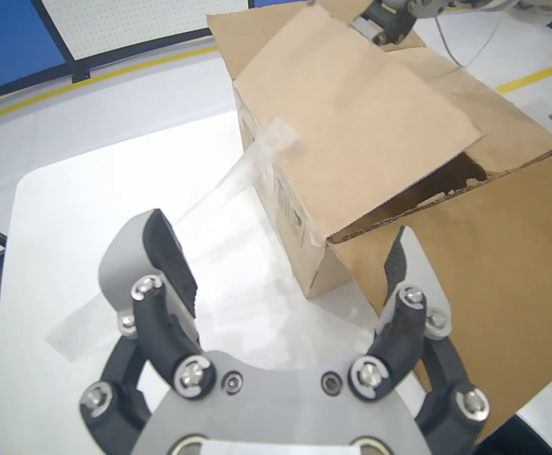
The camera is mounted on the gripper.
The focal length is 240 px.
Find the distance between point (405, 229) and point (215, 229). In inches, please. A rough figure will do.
11 in.
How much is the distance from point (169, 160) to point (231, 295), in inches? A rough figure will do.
11 in.
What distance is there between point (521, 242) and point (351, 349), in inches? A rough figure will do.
8 in.
